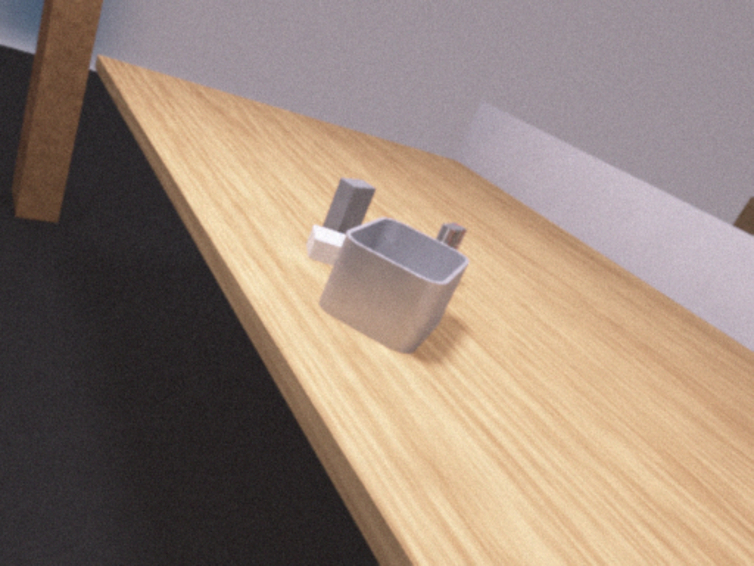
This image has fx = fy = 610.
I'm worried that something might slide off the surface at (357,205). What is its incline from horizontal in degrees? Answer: 89
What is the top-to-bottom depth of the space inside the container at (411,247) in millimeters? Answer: 77
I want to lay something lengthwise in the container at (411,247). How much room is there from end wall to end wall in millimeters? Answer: 133
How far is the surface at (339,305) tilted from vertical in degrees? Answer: 0
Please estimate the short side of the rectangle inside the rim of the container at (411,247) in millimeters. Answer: 105
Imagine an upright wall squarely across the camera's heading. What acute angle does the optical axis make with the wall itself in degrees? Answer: 69
